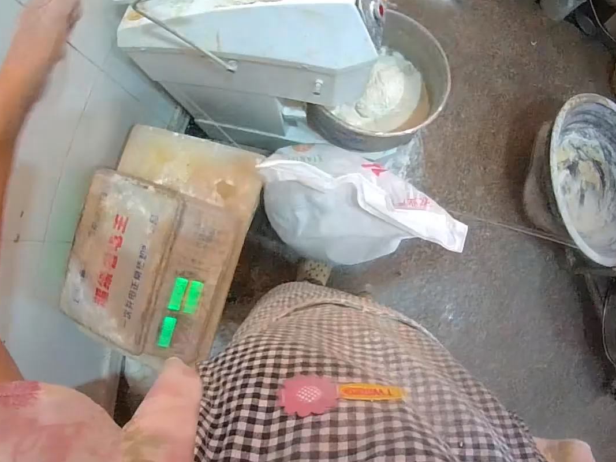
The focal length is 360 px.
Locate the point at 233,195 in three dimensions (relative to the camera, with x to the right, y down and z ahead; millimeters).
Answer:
(-155, -74, 732)

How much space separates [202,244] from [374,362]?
1.532 feet

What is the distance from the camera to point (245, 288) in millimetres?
1294

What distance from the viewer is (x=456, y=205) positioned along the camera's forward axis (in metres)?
1.289

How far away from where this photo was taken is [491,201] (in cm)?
128.7

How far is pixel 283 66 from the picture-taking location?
564 mm

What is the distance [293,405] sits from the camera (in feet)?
0.635

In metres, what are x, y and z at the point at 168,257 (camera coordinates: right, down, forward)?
(-0.257, 0.050, 0.618)

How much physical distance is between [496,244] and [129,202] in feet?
4.175

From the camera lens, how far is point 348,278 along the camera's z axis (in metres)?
1.259

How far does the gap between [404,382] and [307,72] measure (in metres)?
0.515

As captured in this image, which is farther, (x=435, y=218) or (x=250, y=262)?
(x=250, y=262)

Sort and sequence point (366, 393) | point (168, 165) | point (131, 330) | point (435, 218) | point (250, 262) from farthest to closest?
point (250, 262), point (168, 165), point (435, 218), point (131, 330), point (366, 393)

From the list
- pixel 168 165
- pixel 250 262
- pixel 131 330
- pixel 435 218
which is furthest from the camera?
pixel 250 262

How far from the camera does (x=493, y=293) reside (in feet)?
4.133

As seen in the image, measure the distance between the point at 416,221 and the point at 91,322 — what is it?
693mm

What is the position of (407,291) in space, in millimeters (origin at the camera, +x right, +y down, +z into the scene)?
(368, 222, 1268)

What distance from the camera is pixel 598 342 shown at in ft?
3.703

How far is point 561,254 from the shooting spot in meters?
1.226

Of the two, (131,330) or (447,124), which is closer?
(131,330)

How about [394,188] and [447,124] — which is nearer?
[394,188]

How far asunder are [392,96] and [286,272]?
26.96 inches

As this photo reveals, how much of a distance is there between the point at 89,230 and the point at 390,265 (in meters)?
1.003
